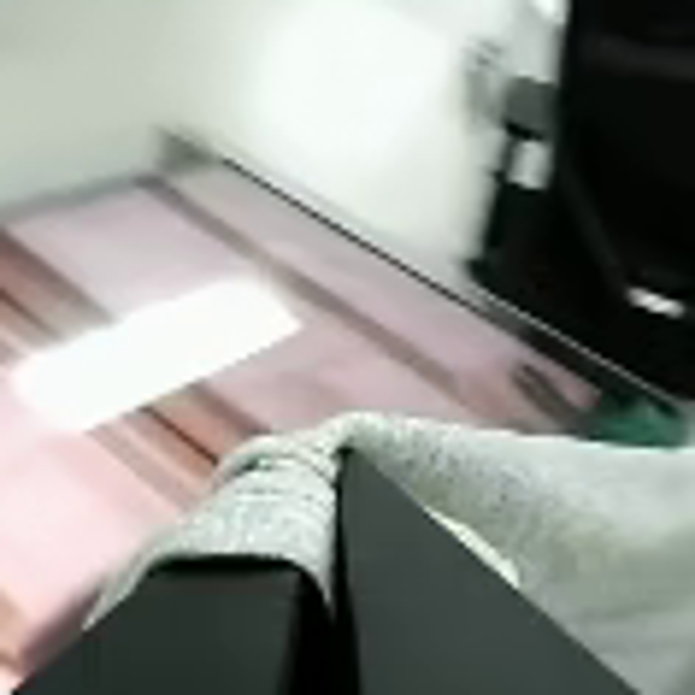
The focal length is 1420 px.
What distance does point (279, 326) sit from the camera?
1.27 meters

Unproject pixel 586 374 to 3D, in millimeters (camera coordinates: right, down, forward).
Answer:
(226, 25, 1351)

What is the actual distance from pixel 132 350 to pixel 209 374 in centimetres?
6.7

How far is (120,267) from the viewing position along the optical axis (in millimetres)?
1285

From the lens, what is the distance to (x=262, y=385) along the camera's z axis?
1.18 m

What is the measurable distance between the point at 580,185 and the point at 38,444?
2.763 ft

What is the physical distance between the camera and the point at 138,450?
1068mm

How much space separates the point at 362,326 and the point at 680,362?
0.45 m

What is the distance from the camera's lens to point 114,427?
1.08 meters

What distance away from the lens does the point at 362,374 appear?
1.24 metres

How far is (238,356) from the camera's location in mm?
1213

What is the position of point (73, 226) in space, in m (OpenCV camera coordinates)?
(-0.258, -0.114, 1.327)

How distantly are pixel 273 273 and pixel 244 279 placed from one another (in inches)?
1.43

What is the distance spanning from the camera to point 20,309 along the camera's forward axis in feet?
3.89

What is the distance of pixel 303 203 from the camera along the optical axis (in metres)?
1.49

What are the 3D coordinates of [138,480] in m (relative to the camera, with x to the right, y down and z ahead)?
(-0.153, 0.097, 1.037)
